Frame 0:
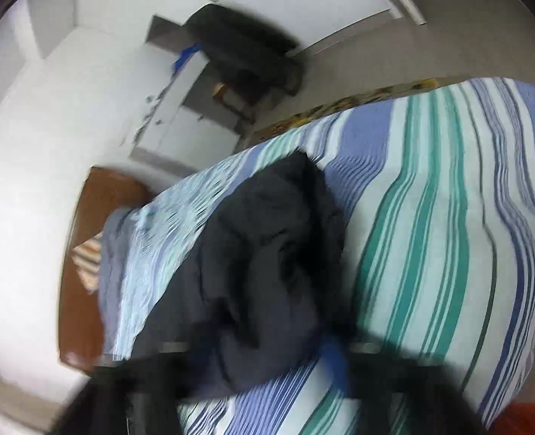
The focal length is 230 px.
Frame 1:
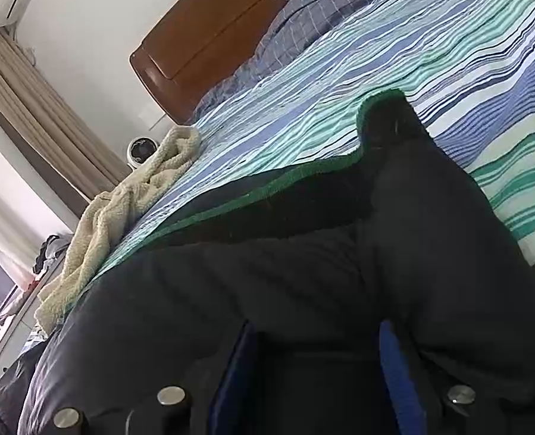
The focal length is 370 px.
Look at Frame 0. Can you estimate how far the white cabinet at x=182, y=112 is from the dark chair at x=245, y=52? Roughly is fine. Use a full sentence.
Taking depth into account, the dark chair at x=245, y=52 and the white cabinet at x=182, y=112 are 0.6 m apart.

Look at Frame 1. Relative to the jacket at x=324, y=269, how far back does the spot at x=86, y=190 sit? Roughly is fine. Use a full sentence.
Seen from the camera, the spot at x=86, y=190 lies further off than the jacket at x=324, y=269 by about 2.2 m.

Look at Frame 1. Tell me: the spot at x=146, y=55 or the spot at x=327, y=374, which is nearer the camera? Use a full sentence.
Between the spot at x=146, y=55 and the spot at x=327, y=374, the one closer to the camera is the spot at x=327, y=374.

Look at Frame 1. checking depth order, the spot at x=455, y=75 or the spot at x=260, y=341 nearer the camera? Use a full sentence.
From the camera's viewpoint, the closer of the spot at x=455, y=75 and the spot at x=260, y=341 is the spot at x=260, y=341.

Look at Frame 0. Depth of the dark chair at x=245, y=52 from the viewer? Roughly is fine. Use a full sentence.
The distance between the lens and the dark chair at x=245, y=52 is 1.1 m.

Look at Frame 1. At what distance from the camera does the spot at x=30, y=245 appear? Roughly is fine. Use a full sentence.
Judging by eye, the spot at x=30, y=245 is 2.4 m from the camera.

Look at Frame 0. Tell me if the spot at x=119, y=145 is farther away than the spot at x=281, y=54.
Yes.

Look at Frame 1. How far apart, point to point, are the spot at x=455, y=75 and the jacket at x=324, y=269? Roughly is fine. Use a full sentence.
The straight-line distance between the spot at x=455, y=75 and the jacket at x=324, y=269 is 0.2 m.

